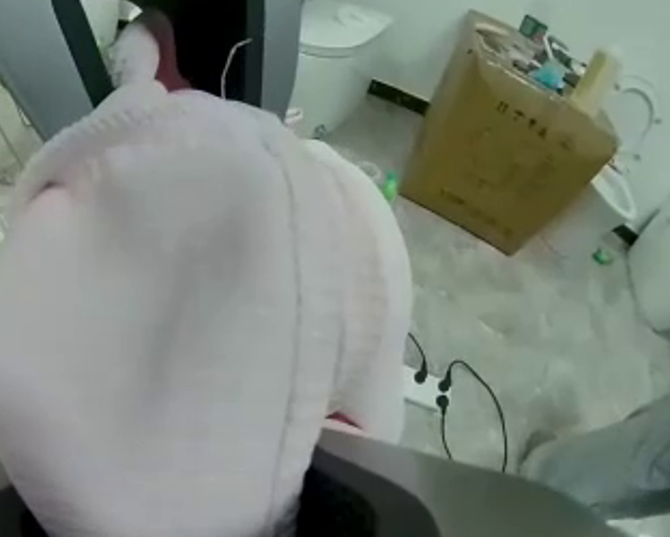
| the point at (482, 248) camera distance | 150 centimeters |
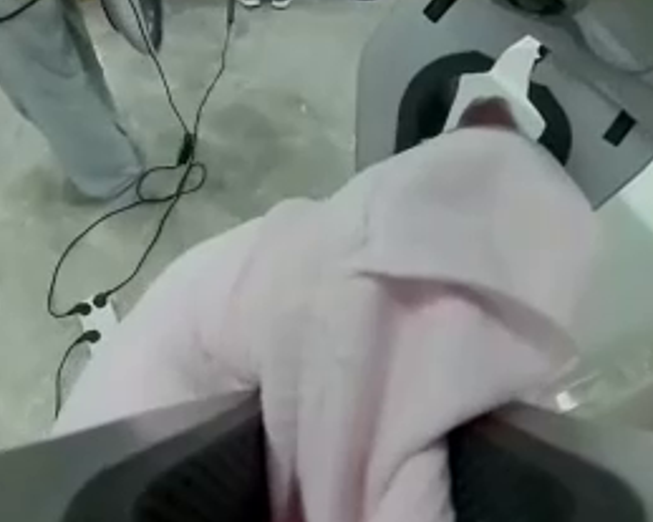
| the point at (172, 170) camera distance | 126 centimeters |
